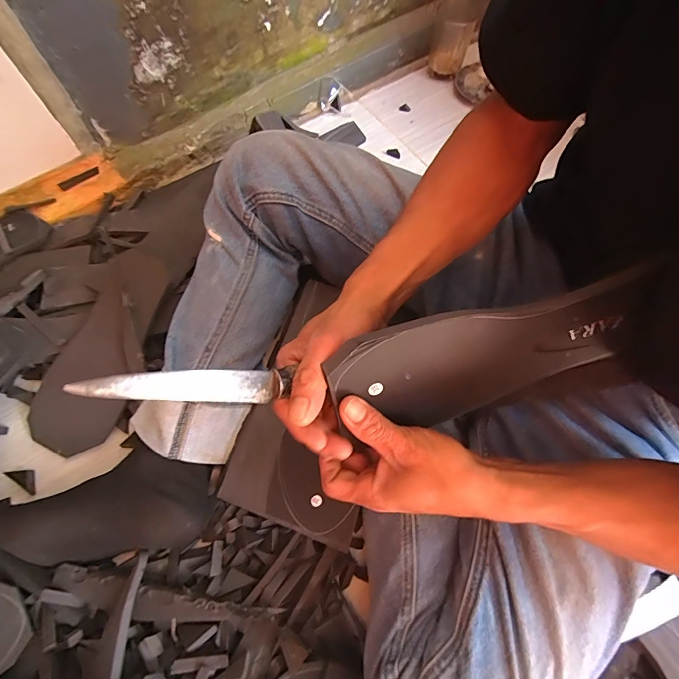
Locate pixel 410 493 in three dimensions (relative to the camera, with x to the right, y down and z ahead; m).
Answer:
(0.048, 0.103, 0.253)

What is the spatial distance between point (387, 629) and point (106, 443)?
0.37 m

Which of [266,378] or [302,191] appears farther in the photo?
[302,191]

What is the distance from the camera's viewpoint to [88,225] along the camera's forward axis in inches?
21.50

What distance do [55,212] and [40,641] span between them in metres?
0.53

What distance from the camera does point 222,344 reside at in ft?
1.34

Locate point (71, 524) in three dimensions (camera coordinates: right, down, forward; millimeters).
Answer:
(-261, 180, 368)

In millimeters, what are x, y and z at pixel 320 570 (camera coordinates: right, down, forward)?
(-19, 231, 379)

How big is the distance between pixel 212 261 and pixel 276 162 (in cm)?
12.5

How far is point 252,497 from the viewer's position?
39.4cm

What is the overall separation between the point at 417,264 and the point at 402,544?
0.789 ft

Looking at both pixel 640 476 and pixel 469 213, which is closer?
pixel 640 476

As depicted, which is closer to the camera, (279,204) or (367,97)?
(279,204)

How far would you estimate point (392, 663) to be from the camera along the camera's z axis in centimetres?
28.1

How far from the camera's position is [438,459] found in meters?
0.25

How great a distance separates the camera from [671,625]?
1.134 feet

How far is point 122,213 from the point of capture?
561 mm

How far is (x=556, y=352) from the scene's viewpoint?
0.30 metres

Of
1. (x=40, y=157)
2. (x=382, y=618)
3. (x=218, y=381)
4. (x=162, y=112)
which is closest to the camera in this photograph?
(x=218, y=381)

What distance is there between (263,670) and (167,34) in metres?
0.75

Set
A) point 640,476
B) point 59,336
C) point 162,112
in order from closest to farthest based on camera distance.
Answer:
point 640,476 < point 59,336 < point 162,112

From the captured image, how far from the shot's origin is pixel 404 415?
0.29 meters

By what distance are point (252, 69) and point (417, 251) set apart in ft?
1.69
